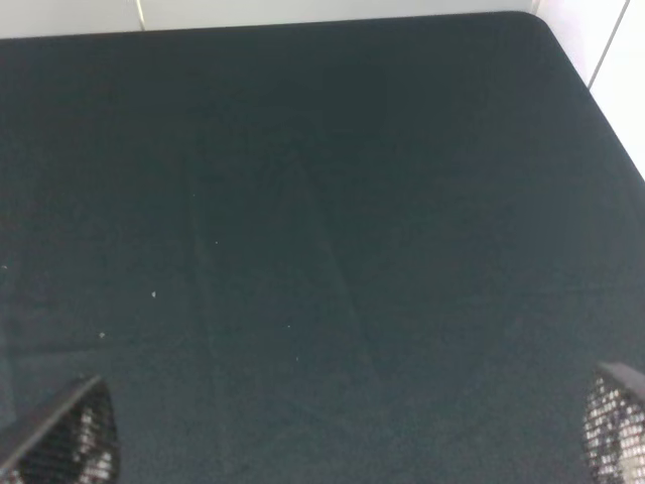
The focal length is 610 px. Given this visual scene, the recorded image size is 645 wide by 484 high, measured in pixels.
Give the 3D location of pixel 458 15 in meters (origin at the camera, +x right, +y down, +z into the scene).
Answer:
(0.142, -0.243, 0.661)

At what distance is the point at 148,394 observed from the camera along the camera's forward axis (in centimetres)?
39.0

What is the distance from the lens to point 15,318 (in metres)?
0.421

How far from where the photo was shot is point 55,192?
0.492 metres

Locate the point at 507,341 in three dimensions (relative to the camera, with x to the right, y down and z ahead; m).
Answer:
(0.125, 0.067, 0.423)

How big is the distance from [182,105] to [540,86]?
33.8 centimetres

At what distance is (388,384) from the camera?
0.400 m

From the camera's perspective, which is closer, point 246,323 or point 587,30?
point 246,323

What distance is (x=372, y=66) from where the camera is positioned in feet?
1.982

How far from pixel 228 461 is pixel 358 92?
0.357 meters

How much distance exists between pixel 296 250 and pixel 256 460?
159 mm

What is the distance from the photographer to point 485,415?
39.0 cm

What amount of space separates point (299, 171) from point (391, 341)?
0.173 m

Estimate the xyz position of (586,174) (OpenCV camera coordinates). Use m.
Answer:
(0.220, -0.057, 0.522)

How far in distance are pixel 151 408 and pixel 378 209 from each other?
0.227m

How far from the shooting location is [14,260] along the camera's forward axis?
450 millimetres

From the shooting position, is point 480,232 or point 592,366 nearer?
point 592,366

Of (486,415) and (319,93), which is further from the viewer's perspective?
(319,93)

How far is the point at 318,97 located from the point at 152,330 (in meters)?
0.273

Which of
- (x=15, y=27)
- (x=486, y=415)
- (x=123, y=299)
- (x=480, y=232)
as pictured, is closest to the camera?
(x=486, y=415)

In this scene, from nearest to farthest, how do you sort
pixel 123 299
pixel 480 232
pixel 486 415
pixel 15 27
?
1. pixel 486 415
2. pixel 123 299
3. pixel 480 232
4. pixel 15 27

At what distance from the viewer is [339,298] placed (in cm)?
43.9

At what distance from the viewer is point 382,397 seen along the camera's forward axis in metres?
0.395
